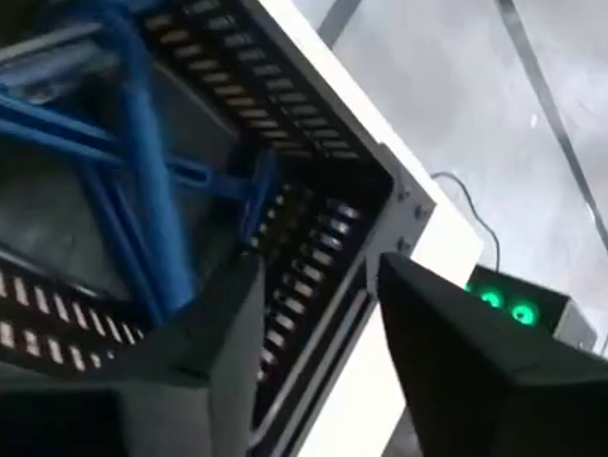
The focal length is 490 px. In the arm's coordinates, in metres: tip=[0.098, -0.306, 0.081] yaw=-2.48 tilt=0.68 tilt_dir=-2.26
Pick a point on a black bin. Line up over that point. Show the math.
Black bin: at (303, 144)
Where the gripper would land: (177, 202)
Offset right in the image ≈ 0.046 m
Offset up in the image ≈ 0.018 m
Image right, in the arm's axes = (cos(yaw), sin(yaw)) = (cos(-2.48), sin(-2.48)) = (-0.789, -0.614)
Image up, in the arm's axes = (-sin(yaw), cos(yaw)) = (0.614, -0.789)
Move = offset right × image right + offset up × image up = 0.046 × (-0.789, -0.614) + 0.018 × (0.614, -0.789) = (-0.025, -0.042) m
New position = tip + move = (0.098, -0.306) + (-0.025, -0.042) = (0.073, -0.348) m
Length of the move = √((-0.025)² + (-0.042)²) = 0.049 m
Lined up before the move (within 0.02 m)? 0.049 ≥ 0.02, so no
